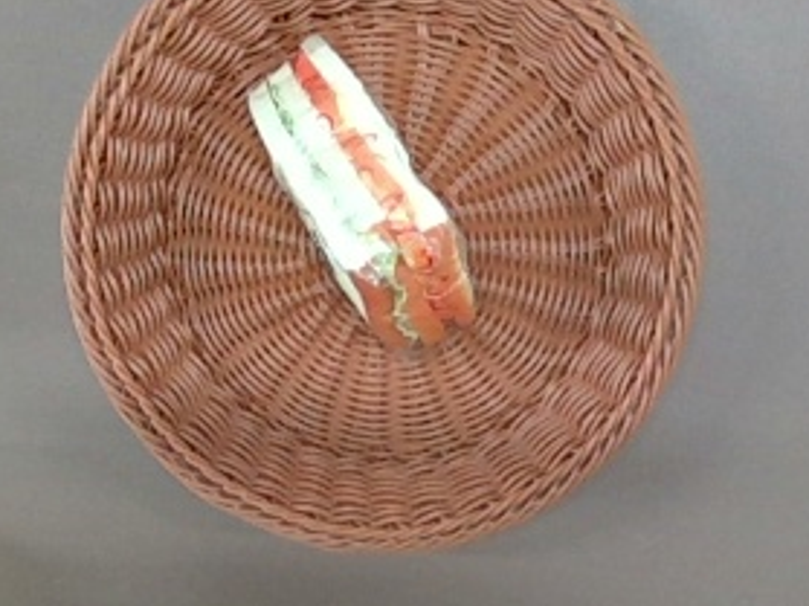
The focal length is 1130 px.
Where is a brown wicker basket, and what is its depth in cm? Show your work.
Location: (526, 94)
Opposite edges: (65, 227), (700, 227)
Size in the image = 700 − 65 = 635 px
Real size ≈ 29.1 cm
Depth = focal length × real size ÷ size in the image = 1130 × 29.1 ÷ 635 = 51.8 cm
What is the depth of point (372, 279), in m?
0.458
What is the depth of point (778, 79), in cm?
54.5
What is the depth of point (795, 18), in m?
0.538
